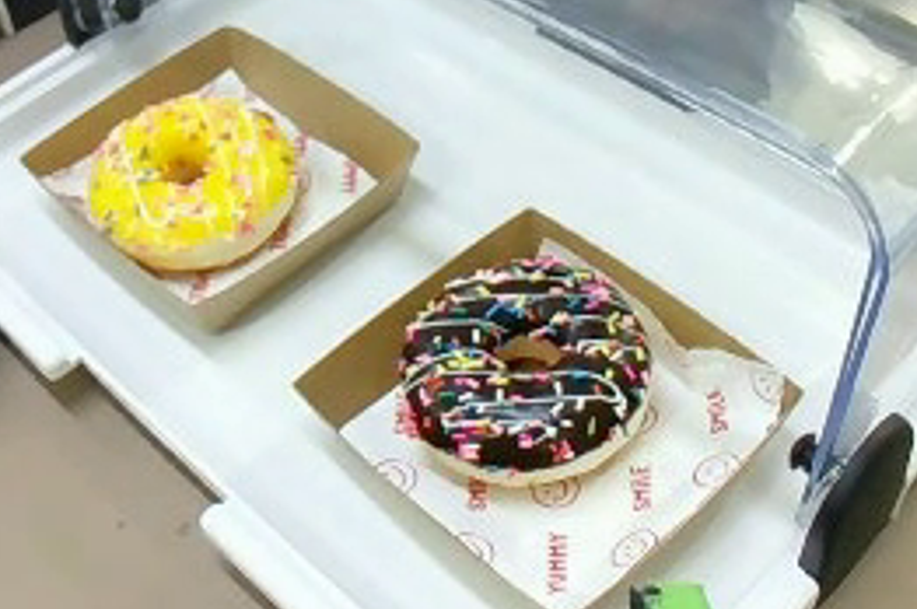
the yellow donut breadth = 9.2 cm.
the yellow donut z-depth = 56.6 cm.
